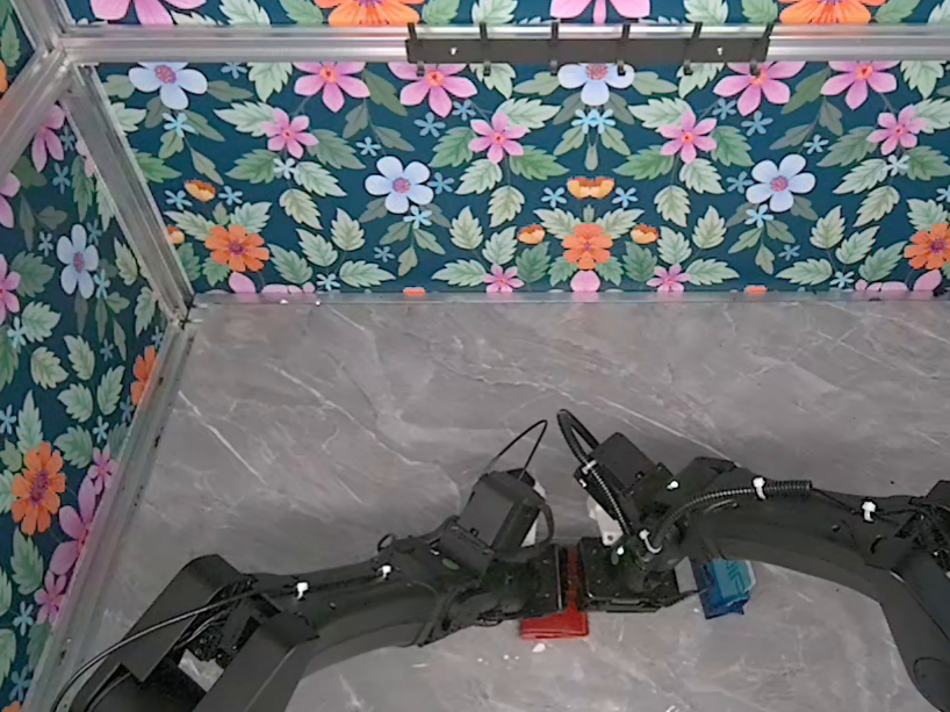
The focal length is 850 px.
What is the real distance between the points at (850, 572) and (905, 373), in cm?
66.1
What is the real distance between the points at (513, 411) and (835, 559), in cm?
58.9
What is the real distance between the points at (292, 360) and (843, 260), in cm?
79.3
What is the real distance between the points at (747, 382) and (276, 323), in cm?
66.5
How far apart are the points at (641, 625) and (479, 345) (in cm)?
44.8
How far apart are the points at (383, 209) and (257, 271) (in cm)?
22.8
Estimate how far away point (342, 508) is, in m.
1.026
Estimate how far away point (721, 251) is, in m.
1.201
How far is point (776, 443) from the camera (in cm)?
108.1
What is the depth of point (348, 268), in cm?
123.6
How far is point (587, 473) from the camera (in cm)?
78.0
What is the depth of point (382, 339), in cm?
119.3
